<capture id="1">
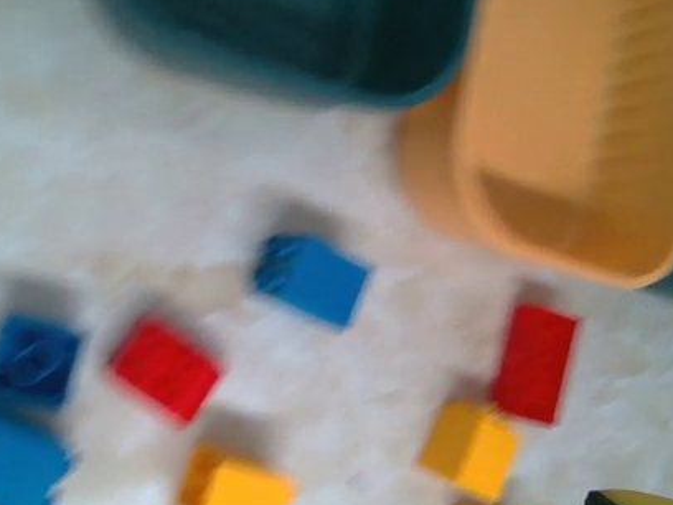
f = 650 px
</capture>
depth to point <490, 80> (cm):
37.0
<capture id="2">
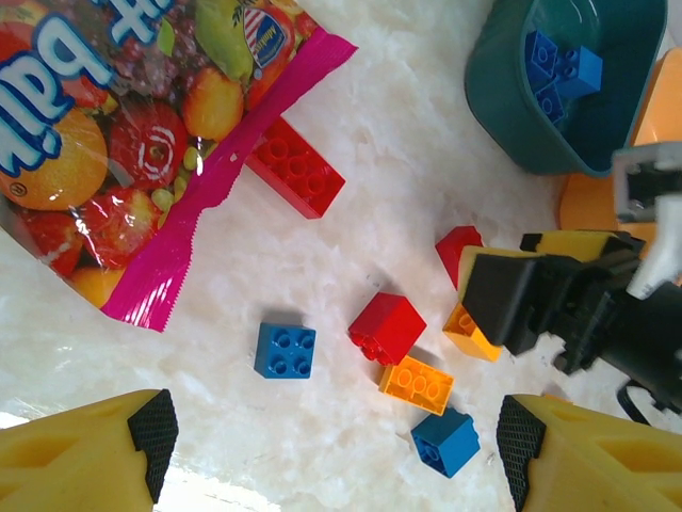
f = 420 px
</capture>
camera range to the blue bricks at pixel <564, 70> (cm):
39.5
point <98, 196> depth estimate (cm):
19.0
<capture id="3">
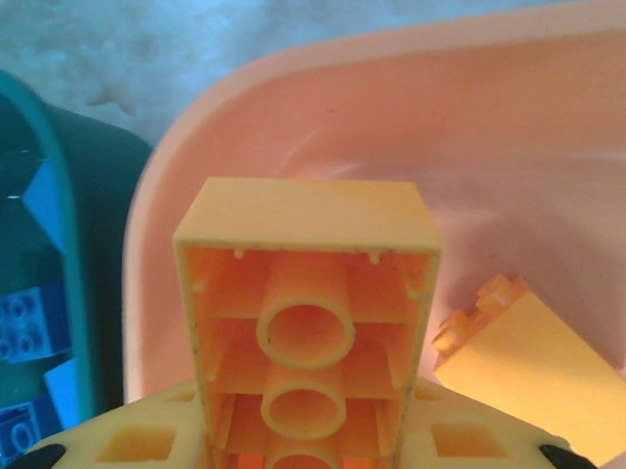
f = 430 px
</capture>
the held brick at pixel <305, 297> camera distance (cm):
5.2
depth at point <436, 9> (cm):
13.8
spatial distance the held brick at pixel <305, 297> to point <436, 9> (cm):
12.5
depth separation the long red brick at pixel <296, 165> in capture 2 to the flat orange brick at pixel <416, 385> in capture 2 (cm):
5.9
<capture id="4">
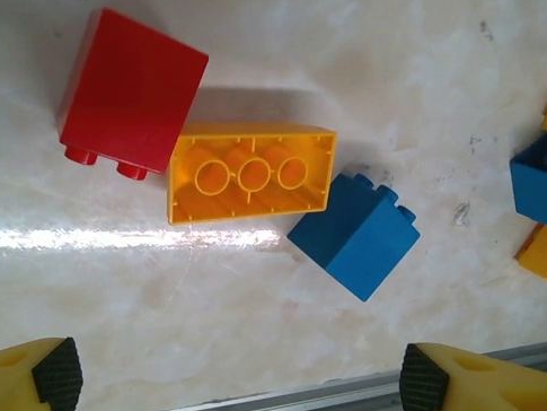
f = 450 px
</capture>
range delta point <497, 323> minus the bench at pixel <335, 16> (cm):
13.7
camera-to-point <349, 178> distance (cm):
19.8
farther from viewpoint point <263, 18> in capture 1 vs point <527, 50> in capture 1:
point <527, 50> in capture 1
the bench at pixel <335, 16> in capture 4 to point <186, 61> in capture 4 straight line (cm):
7.9
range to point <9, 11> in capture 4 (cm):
12.5
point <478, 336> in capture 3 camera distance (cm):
10.6
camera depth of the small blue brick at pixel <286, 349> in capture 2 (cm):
26.1
